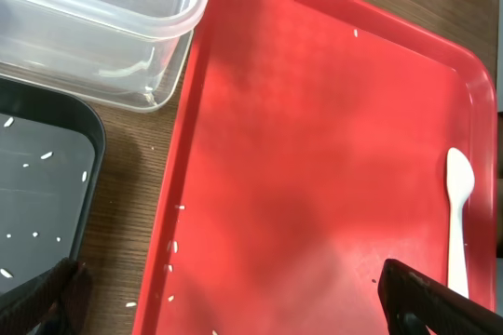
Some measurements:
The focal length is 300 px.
**Along the line the hand is pointing, how far ahead of the fingertips does the red tray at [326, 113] lie? Tell me briefly.**
The red tray: 174 millimeters.

**Gripper-to-red tray alignment offset, please. Tell me briefly.**
Roughly 76 millimeters to the right and 3 millimeters up.

